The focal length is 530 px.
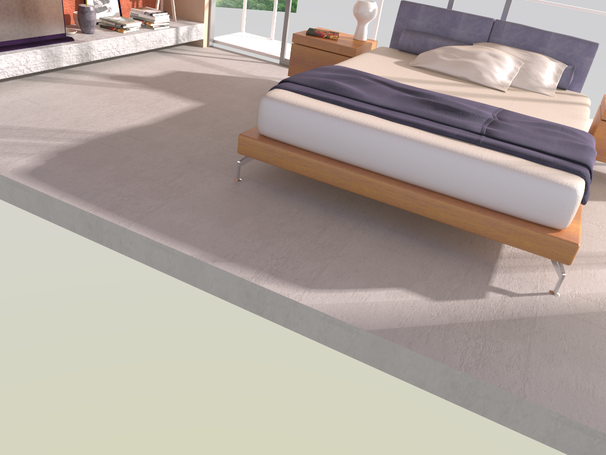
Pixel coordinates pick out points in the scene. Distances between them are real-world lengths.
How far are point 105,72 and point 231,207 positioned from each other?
2.67 m

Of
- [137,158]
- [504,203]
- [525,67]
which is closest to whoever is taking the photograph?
[504,203]

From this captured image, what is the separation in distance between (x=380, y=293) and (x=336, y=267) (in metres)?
0.27

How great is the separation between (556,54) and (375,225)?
2506mm

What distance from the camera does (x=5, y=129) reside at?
355 centimetres

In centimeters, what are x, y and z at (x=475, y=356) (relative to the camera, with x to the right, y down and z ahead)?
(73, 54, 224)

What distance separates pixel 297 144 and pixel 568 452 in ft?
6.64

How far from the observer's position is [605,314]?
264 centimetres

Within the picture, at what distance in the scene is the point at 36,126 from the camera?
3652 millimetres

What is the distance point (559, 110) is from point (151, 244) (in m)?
2.90

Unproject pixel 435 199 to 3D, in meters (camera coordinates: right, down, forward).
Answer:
(0.70, -0.15, 2.81)

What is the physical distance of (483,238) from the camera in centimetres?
315

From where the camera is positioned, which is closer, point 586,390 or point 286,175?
point 586,390

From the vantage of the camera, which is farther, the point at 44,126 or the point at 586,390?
the point at 44,126

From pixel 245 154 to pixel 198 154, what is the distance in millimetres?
522

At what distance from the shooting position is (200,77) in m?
5.18

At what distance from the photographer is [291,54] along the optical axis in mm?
4883

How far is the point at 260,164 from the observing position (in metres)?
3.61

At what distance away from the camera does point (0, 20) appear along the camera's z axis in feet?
13.2

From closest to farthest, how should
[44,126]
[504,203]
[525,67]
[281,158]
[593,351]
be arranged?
[593,351] < [504,203] < [281,158] < [44,126] < [525,67]

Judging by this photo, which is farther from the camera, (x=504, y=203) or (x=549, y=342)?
(x=504, y=203)

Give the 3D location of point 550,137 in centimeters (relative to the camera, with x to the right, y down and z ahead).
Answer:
(141, -51, 302)

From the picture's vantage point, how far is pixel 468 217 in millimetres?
2768
